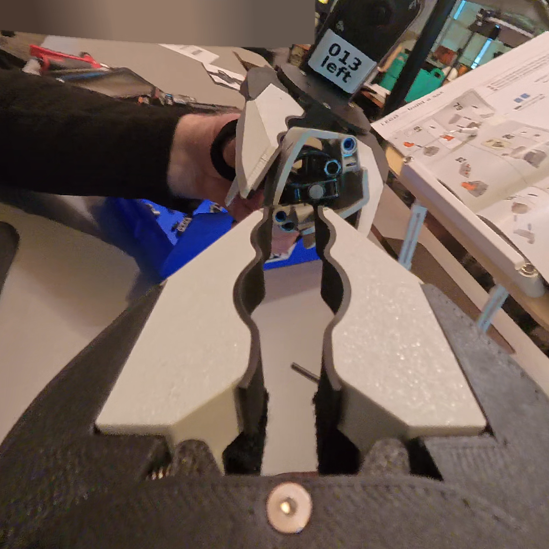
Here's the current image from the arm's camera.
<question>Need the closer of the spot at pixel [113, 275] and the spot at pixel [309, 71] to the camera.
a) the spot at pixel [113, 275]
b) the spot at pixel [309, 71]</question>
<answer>b)</answer>
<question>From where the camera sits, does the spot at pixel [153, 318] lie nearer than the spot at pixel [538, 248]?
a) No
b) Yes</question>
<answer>b)</answer>
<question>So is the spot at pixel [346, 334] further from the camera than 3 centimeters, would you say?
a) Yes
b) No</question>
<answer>a)</answer>
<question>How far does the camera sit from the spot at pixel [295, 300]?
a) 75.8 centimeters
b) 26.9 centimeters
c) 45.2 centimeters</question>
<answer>c)</answer>
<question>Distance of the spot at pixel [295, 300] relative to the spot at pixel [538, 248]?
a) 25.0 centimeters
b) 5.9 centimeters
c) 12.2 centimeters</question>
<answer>a)</answer>
